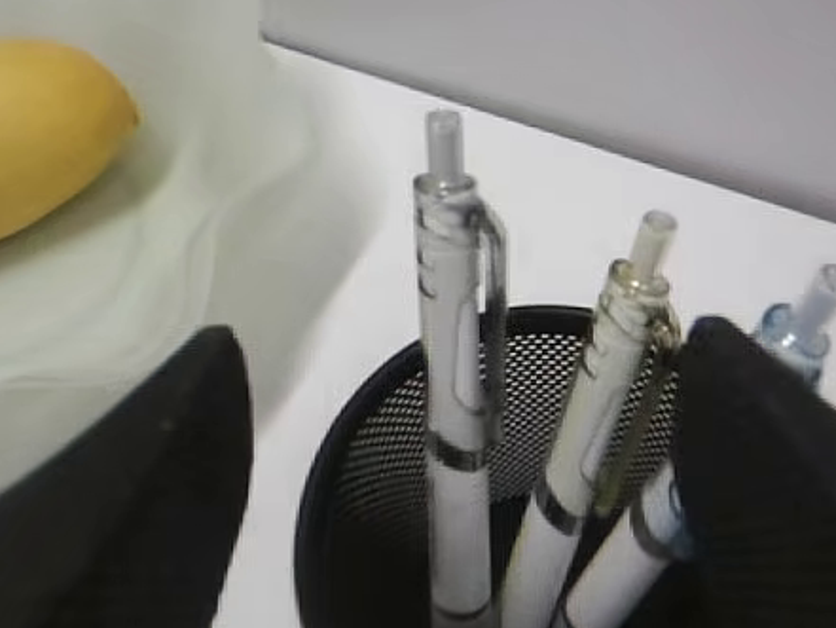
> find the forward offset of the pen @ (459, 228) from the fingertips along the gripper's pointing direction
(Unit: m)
approximately 0.026 meters
